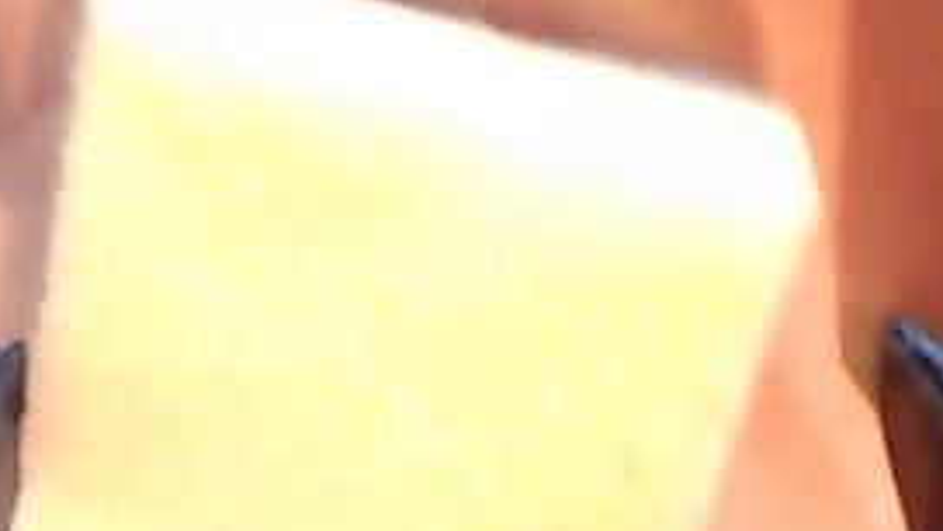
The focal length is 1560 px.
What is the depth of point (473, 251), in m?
0.114
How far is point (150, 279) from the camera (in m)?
0.121
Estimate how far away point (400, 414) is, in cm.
12.0
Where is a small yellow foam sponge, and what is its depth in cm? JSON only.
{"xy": [417, 286], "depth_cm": 11.6}
